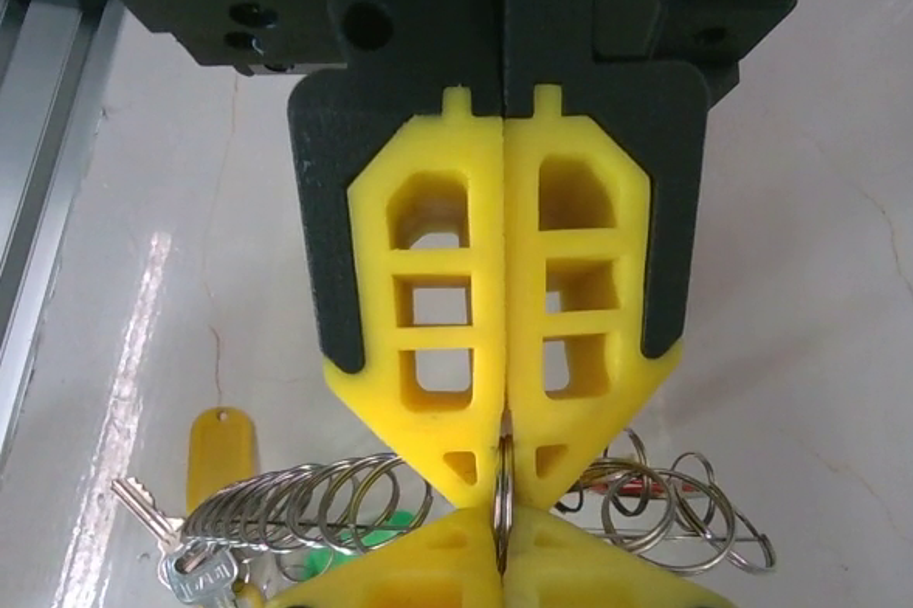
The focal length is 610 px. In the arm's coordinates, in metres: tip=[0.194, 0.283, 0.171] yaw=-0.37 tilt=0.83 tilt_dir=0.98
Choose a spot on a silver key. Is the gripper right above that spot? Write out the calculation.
Silver key: pixel (205, 587)
Where the gripper would land: (405, 535)
Gap right in the image ~ -0.066 m
Gap up in the image ~ -0.017 m
Image right, in the arm's axes = (cos(yaw), sin(yaw)) = (cos(-0.37), sin(-0.37)) = (0.932, -0.362)
Image up, in the arm's axes = (-sin(yaw), cos(yaw)) = (0.362, 0.932)
Move = gap right * image right + gap up * image up = -0.066 * (0.932, -0.362) + (-0.017) * (0.362, 0.932) = (-0.068, 0.008) m
Target = tip + move = (0.194, 0.283) + (-0.068, 0.008) = (0.126, 0.291) m
Length of the move = sqrt((-0.068)**2 + 0.008**2) = 0.068 m
Lined up (within 0.02 m)? 0.068 >= 0.02, so no
